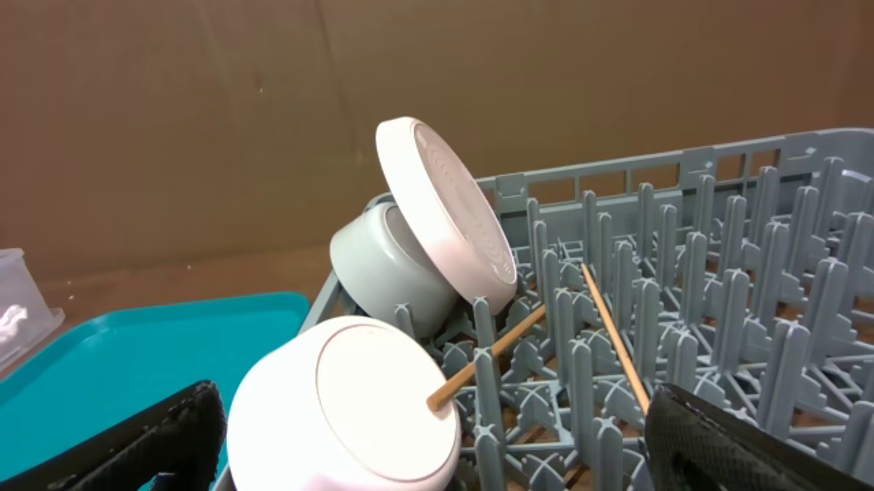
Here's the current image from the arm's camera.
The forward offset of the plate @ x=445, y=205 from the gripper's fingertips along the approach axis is 21.7cm.
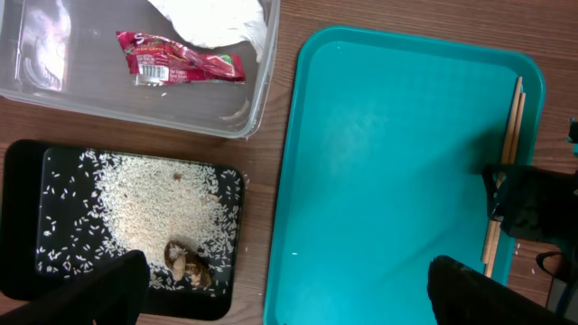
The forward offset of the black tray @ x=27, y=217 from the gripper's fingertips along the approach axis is 22.0cm.
